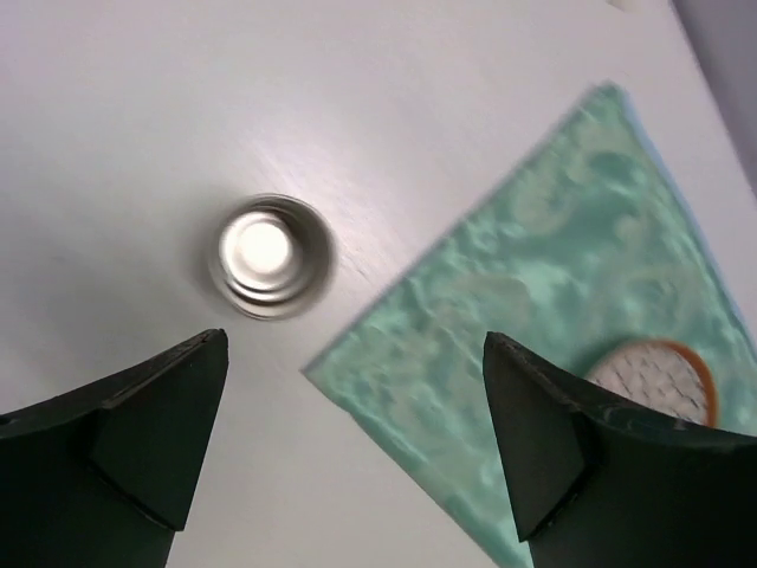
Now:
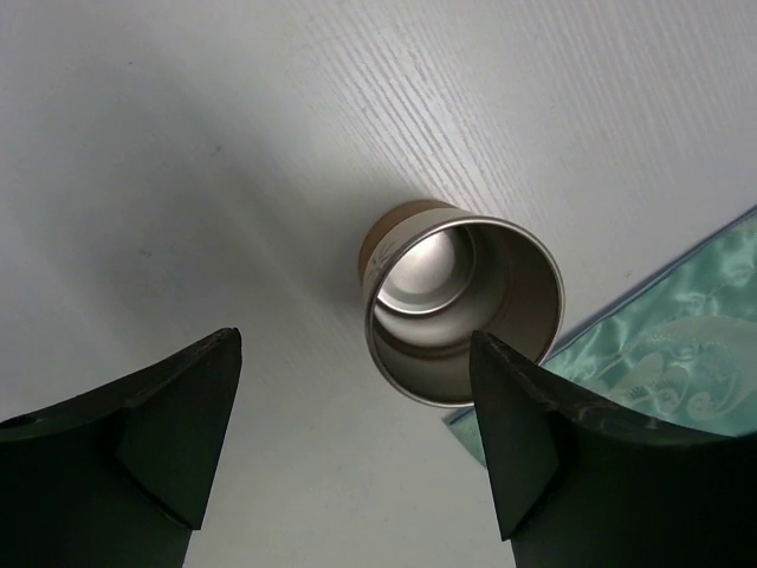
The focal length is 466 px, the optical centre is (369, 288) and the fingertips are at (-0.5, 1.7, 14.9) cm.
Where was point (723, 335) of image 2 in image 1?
[490, 287]
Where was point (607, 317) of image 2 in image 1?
[405, 278]
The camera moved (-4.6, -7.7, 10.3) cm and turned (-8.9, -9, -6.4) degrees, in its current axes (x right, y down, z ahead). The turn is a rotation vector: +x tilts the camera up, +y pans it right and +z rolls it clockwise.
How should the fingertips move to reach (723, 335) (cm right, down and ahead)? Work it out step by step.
Match in image 1: (490, 287)
Lens distortion: small
With the camera's turn undone = (490, 287) rotated by (8.9, 9, 6.4) degrees = (577, 231)
Disparity in x = 577 - 723 = -146 px
Pixels from centre = 577 - 369 = 208 px
Depth = (focal length * move right - pixels from centre * move ahead) / disparity = (466 * (-4.6) - 208 * 10.3) / (-146) = (-2143.6 - 2142.4) / (-146) = -4286 / (-146) = 29.4 cm
Right of the camera: about 22.7 cm
Down from the camera: about 3.0 cm
From the fingertips = (right, down, depth) - fingertips = (22.7, 3.0, 29.4) - (-0.5, 1.7, 14.9) = (23.2, 1.3, 14.5) cm
Between the fingers? no
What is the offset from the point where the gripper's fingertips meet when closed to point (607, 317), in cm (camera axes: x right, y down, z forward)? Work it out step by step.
Match in image 1: (405, 278)
Lens distortion: small
With the camera's turn undone = (405, 278) rotated by (8.9, 9, 6.4) degrees = (486, 212)
Disparity in x = 486 - 607 = -121 px
Pixels from centre = 486 - 369 = 117 px
Depth = (focal length * move right - pixels from centre * move ahead) / disparity = (466 * (-4.6) - 117 * 10.3) / (-121) = (-2143.6 - 1205.1) / (-121) = -3348.7 / (-121) = 27.7 cm
Right of the camera: about 14.3 cm
Down from the camera: about 1.8 cm
From the fingertips = (right, down, depth) - fingertips = (14.3, 1.8, 27.7) - (-0.5, 1.7, 14.9) = (14.8, 0.1, 12.8) cm
Between the fingers? no
